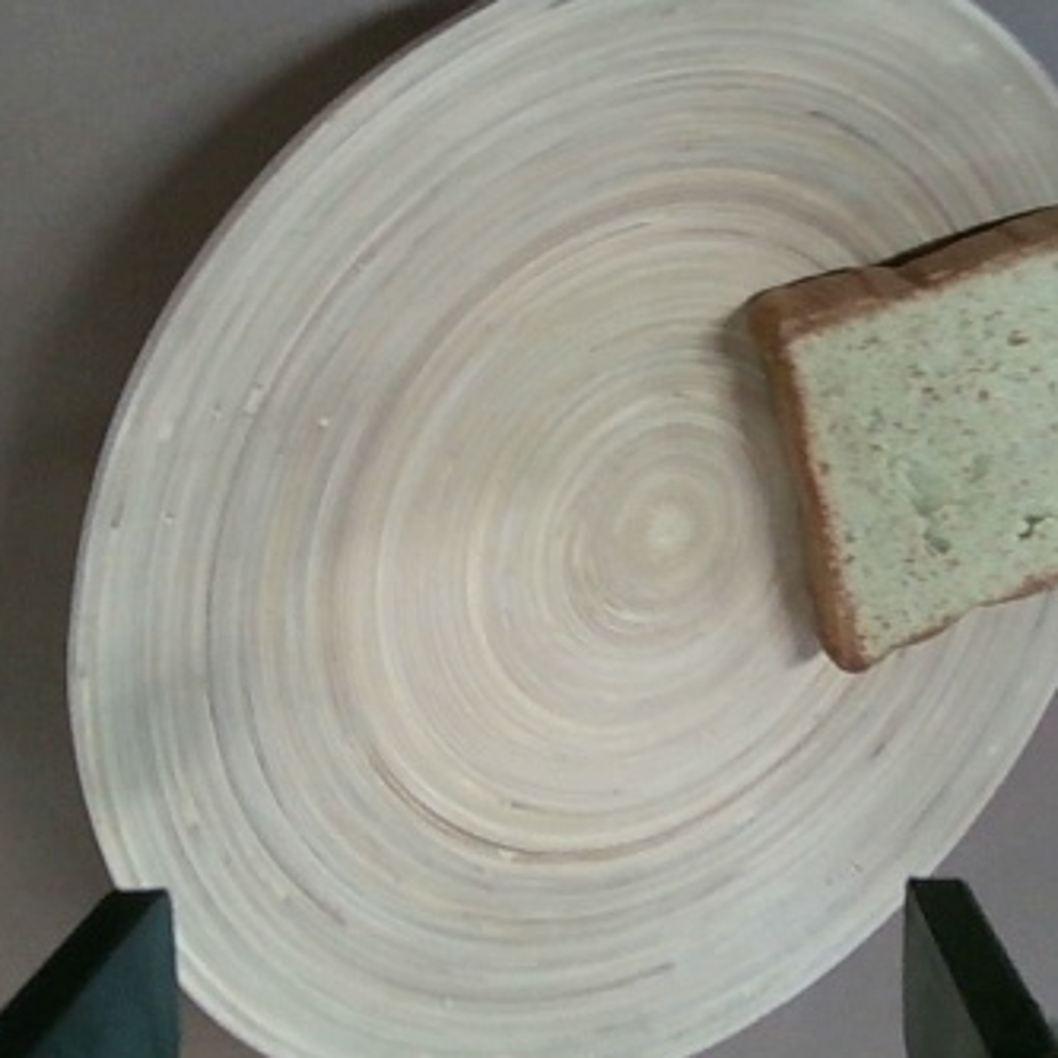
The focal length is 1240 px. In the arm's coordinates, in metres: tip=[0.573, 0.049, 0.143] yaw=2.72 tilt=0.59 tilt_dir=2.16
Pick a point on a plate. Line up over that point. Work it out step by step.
Plate: at (497, 776)
Spot straight below the gripper: (289, 553)
Gap right in the image ~ 0.047 m
Gap up in the image ~ -0.084 m
Image right, in the arm's axes = (cos(yaw), sin(yaw)) = (cos(2.72), sin(2.72)) = (-0.912, 0.409)
Image up, in the arm's axes = (-sin(yaw), cos(yaw)) = (-0.409, -0.912)
Move = gap right * image right + gap up * image up = 0.047 * (-0.912, 0.409) + (-0.084) * (-0.409, -0.912) = (-0.009, 0.096) m
New position = tip + move = (0.573, 0.049) + (-0.009, 0.096) = (0.564, 0.145) m
Distance to move = sqrt((-0.009)**2 + 0.096**2) = 0.096 m
Lined up before moving (within 0.02 m)? 0.096 >= 0.02, so no
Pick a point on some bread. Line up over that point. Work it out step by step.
Bread: at (1018, 398)
Spot straight below the gripper: (289, 553)
Gap right in the image ~ 0.193 m
Gap up in the image ~ 0.002 m
Image right, in the arm's axes = (cos(yaw), sin(yaw)) = (cos(2.72), sin(2.72)) = (-0.912, 0.409)
Image up, in the arm's axes = (-sin(yaw), cos(yaw)) = (-0.409, -0.912)
Move = gap right * image right + gap up * image up = 0.193 * (-0.912, 0.409) + 0.002 * (-0.409, -0.912) = (-0.177, 0.077) m
New position = tip + move = (0.573, 0.049) + (-0.177, 0.077) = (0.396, 0.126) m
Distance to move = sqrt((-0.177)**2 + 0.077**2) = 0.193 m
Lined up before moving (within 0.02 m)? 0.193 >= 0.02, so no
